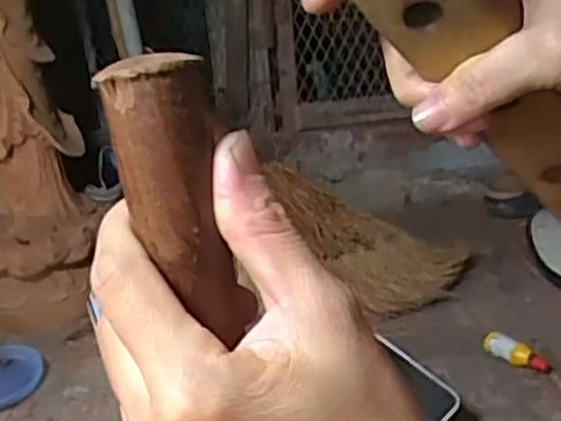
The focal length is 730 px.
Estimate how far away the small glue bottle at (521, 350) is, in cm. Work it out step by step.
Endpoints: (484, 337), (551, 371)
Physical span ≈ 8.4 cm
Span in the image = √((551 − 484)² + (371 − 337)²) = 75 px
Distance from the camera = focal length × physical span / span in the image = 730 × 8.4 / 75 = 81.8 cm
